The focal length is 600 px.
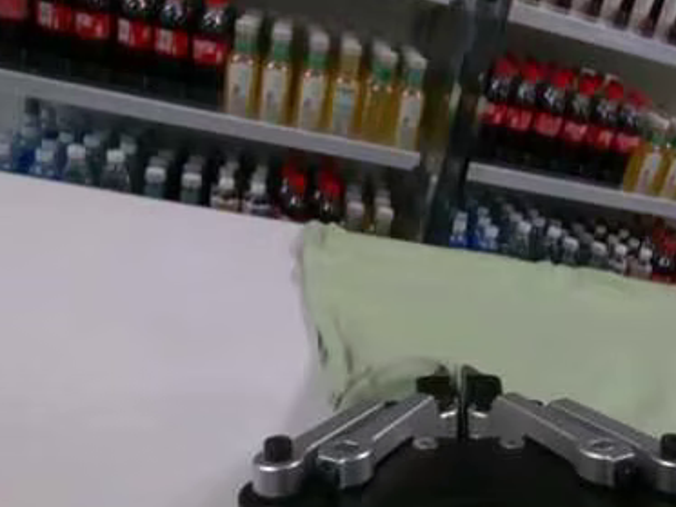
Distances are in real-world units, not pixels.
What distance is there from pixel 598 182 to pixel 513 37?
0.442m

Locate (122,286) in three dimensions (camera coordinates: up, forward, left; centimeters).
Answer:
(-2.3, 46.2, 15.4)

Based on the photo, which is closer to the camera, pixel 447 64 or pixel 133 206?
pixel 133 206

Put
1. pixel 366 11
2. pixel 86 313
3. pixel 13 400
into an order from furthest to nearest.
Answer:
pixel 366 11, pixel 86 313, pixel 13 400

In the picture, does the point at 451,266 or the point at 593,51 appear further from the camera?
the point at 593,51

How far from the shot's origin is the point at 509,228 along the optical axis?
146.4cm

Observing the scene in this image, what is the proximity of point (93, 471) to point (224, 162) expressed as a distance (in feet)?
3.991

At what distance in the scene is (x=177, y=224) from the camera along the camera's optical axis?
1.870 ft

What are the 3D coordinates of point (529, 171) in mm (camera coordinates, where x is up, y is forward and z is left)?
(193, 1357, -453)

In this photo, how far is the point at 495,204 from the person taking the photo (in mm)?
1570

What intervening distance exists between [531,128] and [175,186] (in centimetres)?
82.2

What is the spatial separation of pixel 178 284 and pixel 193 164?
0.969 metres

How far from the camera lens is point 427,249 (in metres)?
0.622

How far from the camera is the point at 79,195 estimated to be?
1.911ft

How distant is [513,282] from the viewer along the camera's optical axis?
59.1 centimetres

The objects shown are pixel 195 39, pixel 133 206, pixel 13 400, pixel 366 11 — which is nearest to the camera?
pixel 13 400

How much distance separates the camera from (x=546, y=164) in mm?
1386

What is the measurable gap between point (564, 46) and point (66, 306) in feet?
4.828

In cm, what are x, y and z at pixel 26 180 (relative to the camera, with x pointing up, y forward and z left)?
(6.7, 58.5, 28.0)

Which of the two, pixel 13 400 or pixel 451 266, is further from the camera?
pixel 451 266

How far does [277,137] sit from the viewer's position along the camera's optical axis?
4.199 feet

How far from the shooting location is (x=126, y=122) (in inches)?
58.14

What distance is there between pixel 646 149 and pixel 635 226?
0.317m
